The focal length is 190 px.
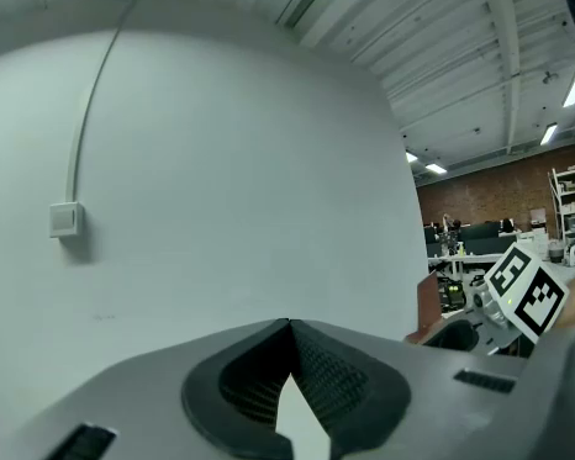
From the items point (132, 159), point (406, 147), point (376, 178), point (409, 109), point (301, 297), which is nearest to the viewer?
point (132, 159)

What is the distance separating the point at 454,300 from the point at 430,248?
3.319 feet

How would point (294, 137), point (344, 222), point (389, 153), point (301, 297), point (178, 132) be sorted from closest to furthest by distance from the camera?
point (178, 132) < point (301, 297) < point (294, 137) < point (344, 222) < point (389, 153)

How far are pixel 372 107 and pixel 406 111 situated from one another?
1.46 meters

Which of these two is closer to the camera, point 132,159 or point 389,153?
point 132,159

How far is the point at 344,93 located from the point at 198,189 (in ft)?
3.73

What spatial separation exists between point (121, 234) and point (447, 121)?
3905 millimetres

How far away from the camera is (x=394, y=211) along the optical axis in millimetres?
1126

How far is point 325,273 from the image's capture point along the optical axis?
2.449 feet

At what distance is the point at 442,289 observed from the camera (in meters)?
2.48

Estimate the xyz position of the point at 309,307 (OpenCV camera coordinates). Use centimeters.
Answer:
(8.3, 30.1, 68.5)

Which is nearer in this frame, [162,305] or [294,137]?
[162,305]

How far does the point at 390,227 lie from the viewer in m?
1.07

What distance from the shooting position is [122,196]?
1.358ft

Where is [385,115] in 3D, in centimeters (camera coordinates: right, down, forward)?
(83.0, -97.8, 132.1)

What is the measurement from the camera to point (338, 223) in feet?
2.71

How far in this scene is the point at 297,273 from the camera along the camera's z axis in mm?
678

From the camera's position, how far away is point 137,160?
0.44 meters

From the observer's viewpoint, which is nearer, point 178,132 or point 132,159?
point 132,159

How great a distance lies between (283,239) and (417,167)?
4889 millimetres

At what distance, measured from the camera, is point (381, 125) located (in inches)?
48.61

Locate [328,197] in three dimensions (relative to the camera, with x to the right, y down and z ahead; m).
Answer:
(0.184, -0.144, 0.811)

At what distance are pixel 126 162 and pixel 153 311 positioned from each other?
1.405 feet
